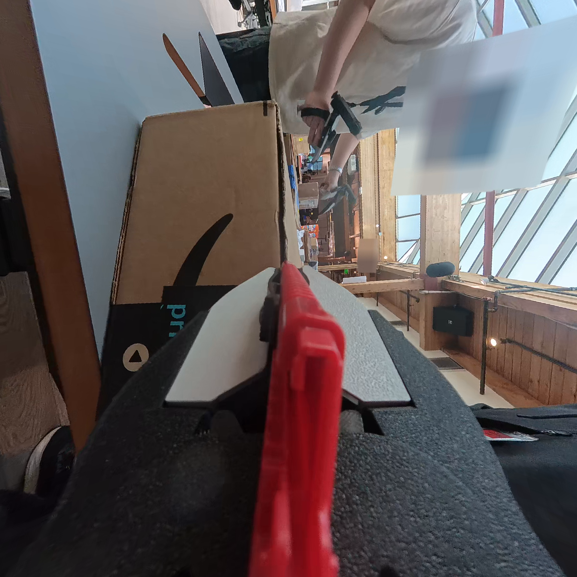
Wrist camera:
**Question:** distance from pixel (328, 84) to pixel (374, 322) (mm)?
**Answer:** 898 mm.

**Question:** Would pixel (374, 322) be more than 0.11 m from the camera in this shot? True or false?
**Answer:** False.

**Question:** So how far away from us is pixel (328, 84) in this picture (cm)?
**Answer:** 72.7 cm.

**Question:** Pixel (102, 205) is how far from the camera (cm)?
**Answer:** 17.7 cm.

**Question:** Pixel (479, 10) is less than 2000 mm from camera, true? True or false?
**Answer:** False.

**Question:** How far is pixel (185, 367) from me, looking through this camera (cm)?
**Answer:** 7.2 cm.

